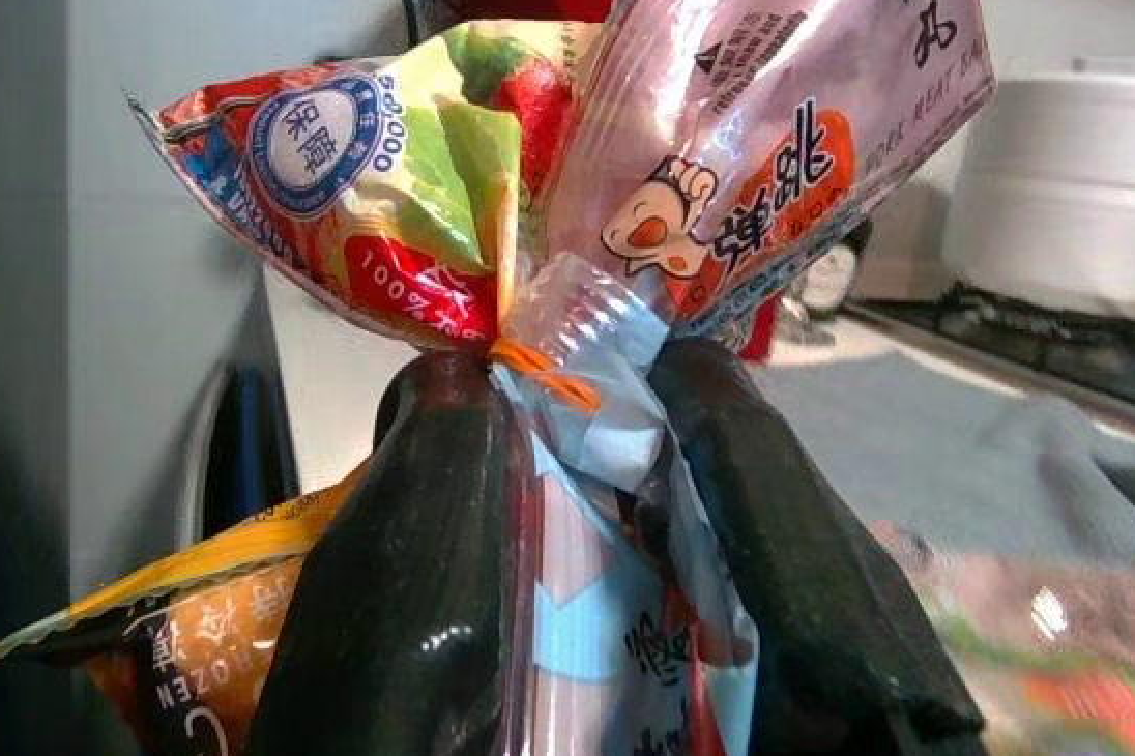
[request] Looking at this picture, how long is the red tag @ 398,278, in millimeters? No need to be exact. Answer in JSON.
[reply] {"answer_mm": 18}
